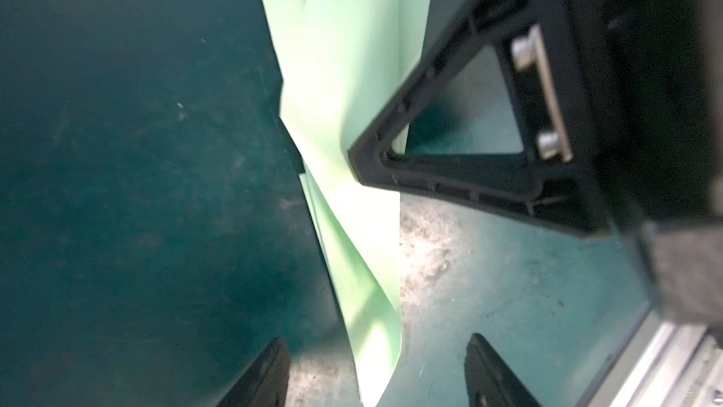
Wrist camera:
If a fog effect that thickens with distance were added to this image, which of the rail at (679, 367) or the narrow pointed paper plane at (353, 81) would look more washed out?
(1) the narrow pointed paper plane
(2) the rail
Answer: 2
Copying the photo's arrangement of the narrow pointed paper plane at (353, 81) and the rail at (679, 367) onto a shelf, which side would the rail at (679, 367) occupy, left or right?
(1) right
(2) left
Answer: 1
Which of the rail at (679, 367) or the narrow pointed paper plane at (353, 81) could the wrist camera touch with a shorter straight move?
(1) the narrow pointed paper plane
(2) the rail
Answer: 1
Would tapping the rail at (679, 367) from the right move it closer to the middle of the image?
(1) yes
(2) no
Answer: 1
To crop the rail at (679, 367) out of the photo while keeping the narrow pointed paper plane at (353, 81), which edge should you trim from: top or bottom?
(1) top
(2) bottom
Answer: 2
